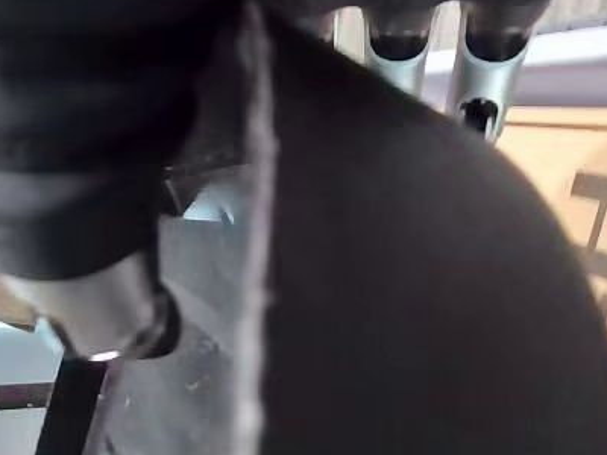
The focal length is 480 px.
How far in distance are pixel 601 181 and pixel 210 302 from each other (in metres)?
0.28

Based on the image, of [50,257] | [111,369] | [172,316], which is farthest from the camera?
[111,369]

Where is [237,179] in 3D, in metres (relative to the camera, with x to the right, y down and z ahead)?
(-0.010, -0.007, 0.071)

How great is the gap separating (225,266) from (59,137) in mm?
48

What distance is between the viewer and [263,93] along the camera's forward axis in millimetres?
67

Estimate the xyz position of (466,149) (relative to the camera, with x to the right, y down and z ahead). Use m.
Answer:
(0.029, -0.014, 0.086)

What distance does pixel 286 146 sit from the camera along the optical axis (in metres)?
0.07

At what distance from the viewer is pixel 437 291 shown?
0.241 ft

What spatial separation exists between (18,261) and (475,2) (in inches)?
3.36

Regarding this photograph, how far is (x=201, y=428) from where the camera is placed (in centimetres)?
11.0

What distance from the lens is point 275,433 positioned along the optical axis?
64mm

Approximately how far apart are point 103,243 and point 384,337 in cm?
4.1

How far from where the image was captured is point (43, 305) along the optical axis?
7.2cm

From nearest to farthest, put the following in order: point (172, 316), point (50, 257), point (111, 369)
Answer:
point (50, 257)
point (172, 316)
point (111, 369)

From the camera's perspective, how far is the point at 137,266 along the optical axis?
0.07 meters

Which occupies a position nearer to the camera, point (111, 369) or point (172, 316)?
point (172, 316)

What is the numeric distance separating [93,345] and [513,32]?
10.2 cm

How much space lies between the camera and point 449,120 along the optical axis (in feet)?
0.29

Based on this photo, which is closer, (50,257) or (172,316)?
(50,257)

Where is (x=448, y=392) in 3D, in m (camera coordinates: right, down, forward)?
(0.021, 0.024, 0.070)

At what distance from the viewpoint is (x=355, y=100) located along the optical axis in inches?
2.95

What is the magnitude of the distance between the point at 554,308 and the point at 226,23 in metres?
0.07

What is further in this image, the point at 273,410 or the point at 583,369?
the point at 583,369
